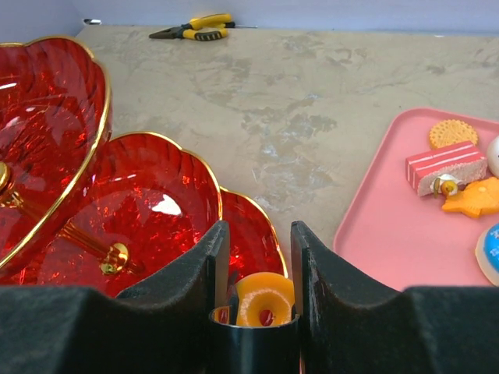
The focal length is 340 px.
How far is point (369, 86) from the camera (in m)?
0.441
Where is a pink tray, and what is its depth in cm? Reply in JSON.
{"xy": [407, 241], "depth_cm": 32.3}
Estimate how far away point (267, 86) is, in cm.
48.7
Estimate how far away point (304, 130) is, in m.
0.428
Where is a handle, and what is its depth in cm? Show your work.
Location: (212, 35)
Opposite edges: (182, 35), (228, 34)
Apparent span = √((228 - 182)² + (35 - 34)²) = 46 px
Real span ≈ 8.3 cm
Distance = focal length × real span / apparent span = 340 × 8.3 / 46 = 61.3 cm
